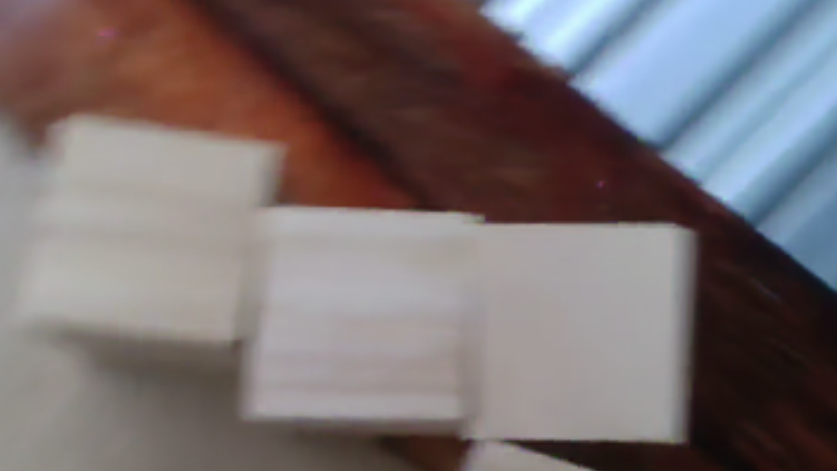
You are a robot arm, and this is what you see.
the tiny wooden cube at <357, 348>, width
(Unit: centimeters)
5.6 centimeters.
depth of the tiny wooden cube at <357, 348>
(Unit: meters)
0.294 meters.
